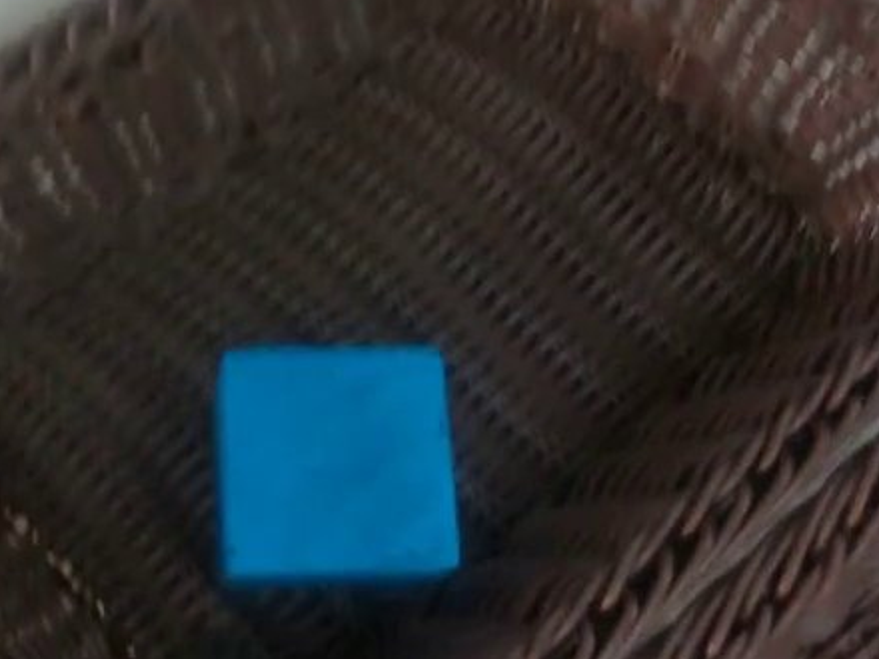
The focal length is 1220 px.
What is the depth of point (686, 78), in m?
0.340
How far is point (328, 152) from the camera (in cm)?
34.3
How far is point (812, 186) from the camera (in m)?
0.331
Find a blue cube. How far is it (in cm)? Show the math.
Pixel: (334, 446)
Edges: (218, 466), (452, 463)
Apparent size = √((452 − 218)² + (466 − 463)²) = 234 px
Actual size ≈ 4.9 cm
Depth = focal length × actual size / apparent size = 1220 × 4.9 / 234 = 25.5 cm
